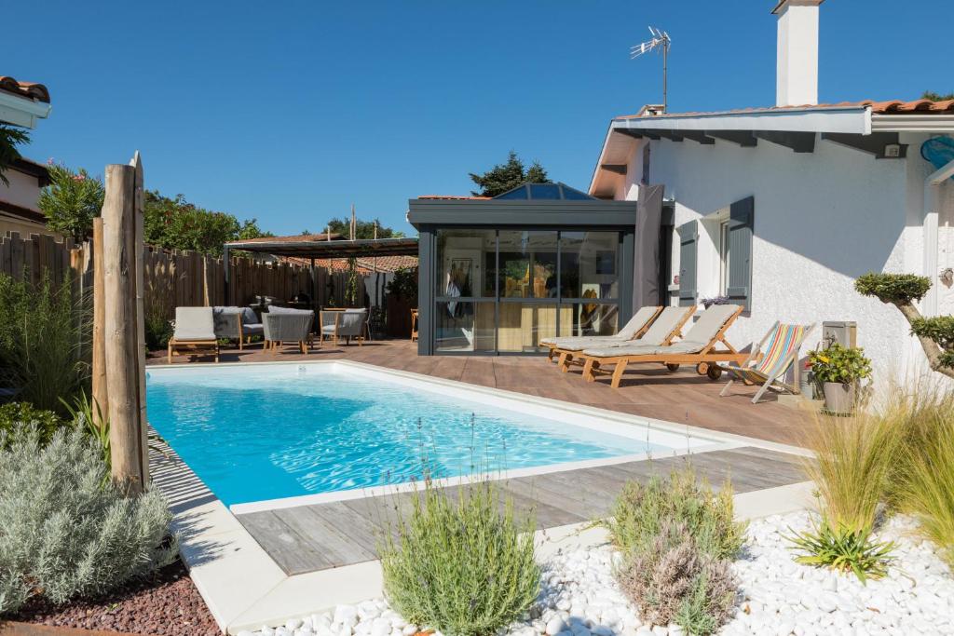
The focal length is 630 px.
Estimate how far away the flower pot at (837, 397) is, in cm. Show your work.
Endpoints: (838, 382), (838, 415)
Real span: about 28.2 cm
Apparent span = 415 - 382 = 33 px
Distance from the camera = focal length * real span / apparent span = 630 * 28.2 / 33 = 538.4 cm
